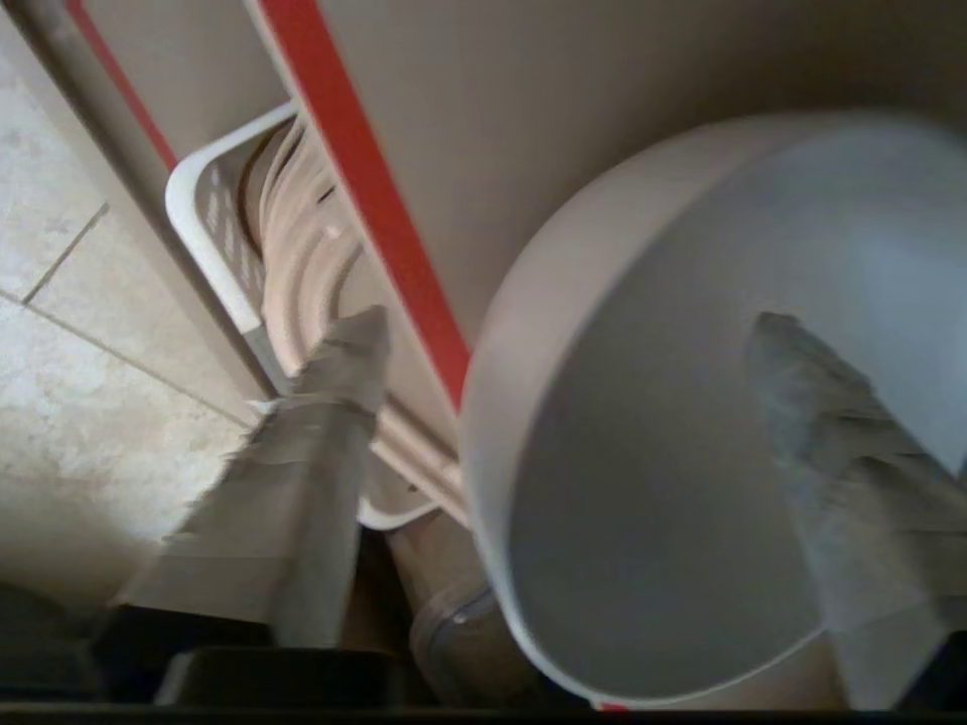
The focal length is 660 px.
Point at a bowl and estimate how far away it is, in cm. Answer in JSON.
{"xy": [737, 424], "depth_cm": 15.9}
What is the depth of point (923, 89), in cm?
18.1
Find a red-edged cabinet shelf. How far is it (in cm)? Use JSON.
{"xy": [355, 172], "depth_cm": 12.8}
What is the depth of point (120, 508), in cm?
64.7
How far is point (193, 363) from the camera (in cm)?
62.2
